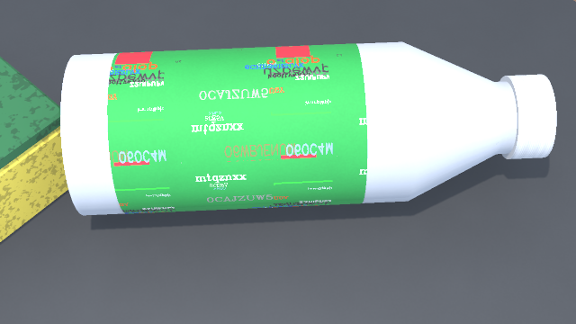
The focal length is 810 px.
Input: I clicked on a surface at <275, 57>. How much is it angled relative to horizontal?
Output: 19°
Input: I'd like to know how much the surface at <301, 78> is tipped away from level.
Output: 4°
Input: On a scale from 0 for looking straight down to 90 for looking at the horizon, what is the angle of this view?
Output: 36°
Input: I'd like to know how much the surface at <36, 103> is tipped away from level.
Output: 0°
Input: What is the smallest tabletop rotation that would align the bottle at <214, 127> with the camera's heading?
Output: 88°
